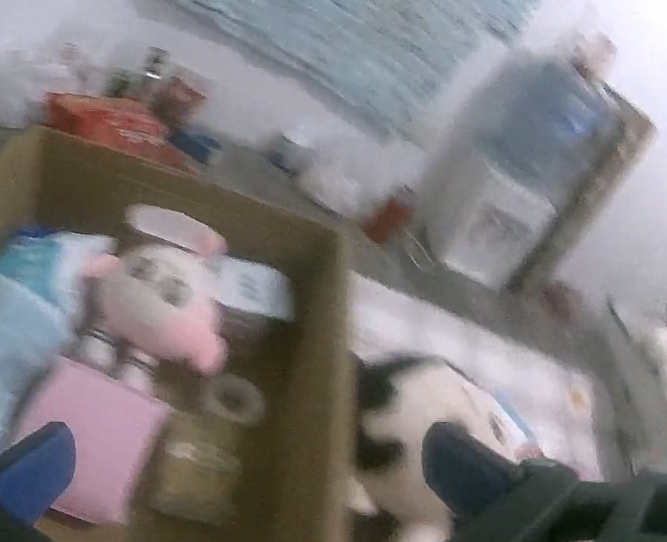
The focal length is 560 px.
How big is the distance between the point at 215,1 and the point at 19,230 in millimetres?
1390

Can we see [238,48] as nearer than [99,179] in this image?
No

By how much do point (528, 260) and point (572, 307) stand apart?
1.141 ft

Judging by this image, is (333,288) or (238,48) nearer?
(333,288)

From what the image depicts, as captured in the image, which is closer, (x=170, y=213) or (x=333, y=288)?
(x=333, y=288)

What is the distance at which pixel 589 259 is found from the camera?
1996 mm

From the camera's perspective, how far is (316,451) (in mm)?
307

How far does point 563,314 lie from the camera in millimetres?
2033

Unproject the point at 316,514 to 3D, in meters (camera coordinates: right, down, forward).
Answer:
(-0.006, 0.123, 0.263)

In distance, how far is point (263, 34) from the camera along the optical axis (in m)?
1.632

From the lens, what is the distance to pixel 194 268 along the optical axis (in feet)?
1.393

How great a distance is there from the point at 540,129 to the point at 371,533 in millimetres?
1512

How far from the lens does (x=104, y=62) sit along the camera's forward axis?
1449 mm

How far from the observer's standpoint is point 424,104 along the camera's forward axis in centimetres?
176.6

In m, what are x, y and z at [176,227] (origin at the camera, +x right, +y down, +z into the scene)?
(-0.136, -0.039, 0.474)

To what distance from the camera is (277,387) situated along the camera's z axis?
432mm

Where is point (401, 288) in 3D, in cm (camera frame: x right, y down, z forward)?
(19.5, 5.0, 158.7)

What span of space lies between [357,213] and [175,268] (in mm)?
1380

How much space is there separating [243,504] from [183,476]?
0.045 metres

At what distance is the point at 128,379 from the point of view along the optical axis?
378 mm

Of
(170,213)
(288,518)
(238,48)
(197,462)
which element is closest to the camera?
(288,518)

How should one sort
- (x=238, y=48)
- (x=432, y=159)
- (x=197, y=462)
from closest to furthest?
(x=197, y=462) < (x=238, y=48) < (x=432, y=159)

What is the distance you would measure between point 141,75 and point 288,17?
19.59 inches
